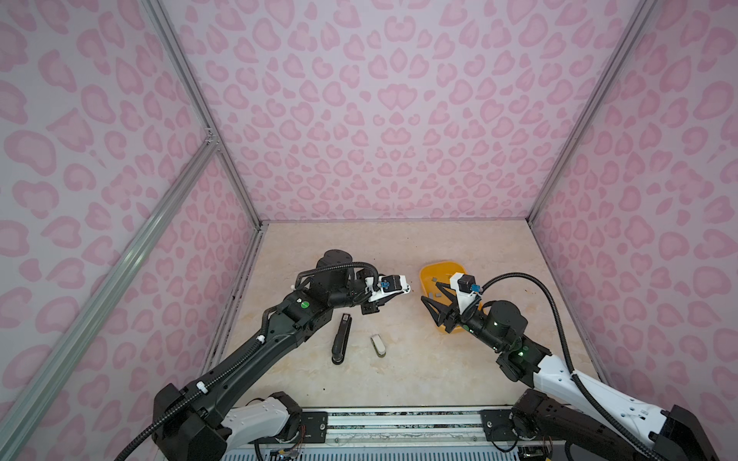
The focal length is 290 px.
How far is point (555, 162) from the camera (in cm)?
105.3
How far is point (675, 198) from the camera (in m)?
0.678
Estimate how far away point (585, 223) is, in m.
0.969
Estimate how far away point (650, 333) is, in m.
0.749
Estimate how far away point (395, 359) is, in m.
0.867
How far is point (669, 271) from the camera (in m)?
0.699
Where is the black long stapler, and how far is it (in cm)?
(341, 337), 86.8 cm
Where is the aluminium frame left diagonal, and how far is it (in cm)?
(211, 144), 91.5 cm
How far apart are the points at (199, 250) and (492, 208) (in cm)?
111.1
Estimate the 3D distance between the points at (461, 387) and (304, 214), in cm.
88.7
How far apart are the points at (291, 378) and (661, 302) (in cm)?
100.1
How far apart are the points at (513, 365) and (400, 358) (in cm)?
36.5
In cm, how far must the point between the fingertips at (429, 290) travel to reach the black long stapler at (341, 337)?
32.0
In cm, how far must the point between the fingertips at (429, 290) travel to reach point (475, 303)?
14.7
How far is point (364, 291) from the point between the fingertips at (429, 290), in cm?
20.0
